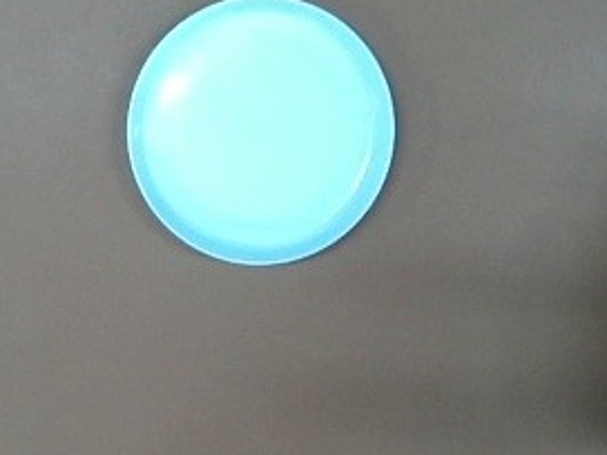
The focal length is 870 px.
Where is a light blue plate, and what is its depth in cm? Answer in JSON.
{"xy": [259, 110], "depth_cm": 60.6}
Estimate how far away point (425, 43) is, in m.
0.601
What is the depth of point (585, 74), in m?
0.600
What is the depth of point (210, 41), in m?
0.597
